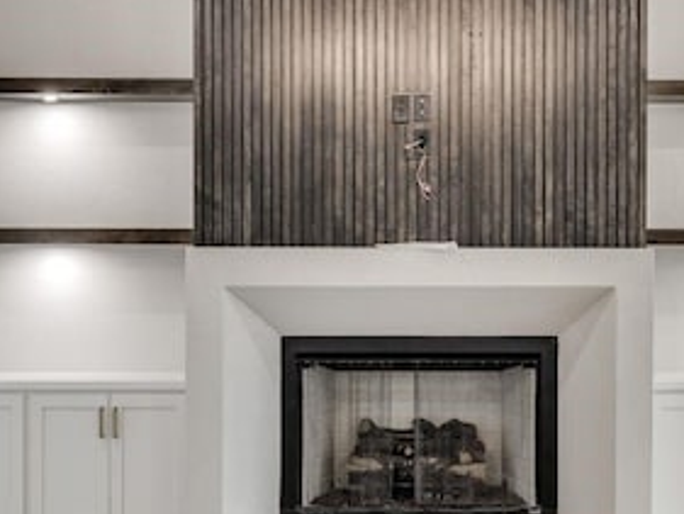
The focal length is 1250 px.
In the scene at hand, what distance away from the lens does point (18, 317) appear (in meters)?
5.98

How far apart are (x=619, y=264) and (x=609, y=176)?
43 centimetres

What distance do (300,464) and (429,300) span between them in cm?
93

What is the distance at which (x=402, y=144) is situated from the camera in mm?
5488

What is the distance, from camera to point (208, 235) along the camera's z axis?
550 cm

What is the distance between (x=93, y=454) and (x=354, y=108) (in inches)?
74.3

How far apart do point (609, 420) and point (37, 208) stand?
2.81 m

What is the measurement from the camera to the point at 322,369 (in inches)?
220

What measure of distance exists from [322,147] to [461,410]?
1324 mm

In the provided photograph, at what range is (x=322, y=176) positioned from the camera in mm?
5494

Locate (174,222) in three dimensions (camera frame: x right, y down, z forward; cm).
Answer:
(-78, -16, 593)

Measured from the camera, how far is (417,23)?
217 inches

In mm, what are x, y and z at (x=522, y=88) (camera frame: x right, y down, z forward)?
(793, -737, 5486)

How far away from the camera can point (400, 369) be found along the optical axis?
5539 mm

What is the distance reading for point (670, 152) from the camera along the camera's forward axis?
5.83 meters

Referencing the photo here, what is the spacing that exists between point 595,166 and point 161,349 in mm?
2184

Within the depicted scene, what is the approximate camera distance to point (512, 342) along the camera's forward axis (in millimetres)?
5503

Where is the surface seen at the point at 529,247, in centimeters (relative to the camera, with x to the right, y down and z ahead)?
(82, -4, 543)
